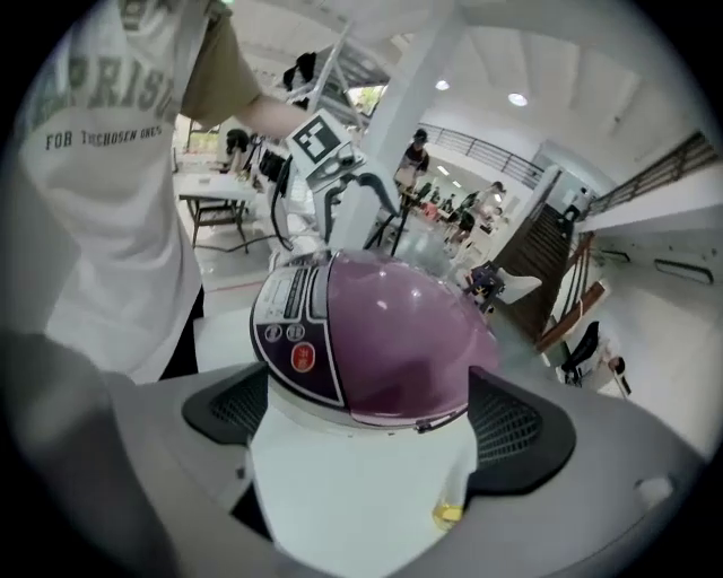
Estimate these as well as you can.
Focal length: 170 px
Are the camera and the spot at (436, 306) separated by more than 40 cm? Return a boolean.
false
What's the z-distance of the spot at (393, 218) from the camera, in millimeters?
1494 mm
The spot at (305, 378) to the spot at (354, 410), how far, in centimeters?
4.4 cm
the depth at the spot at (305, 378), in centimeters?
11.6 cm
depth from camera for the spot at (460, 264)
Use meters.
3.043 m
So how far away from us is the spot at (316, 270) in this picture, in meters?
0.207 m
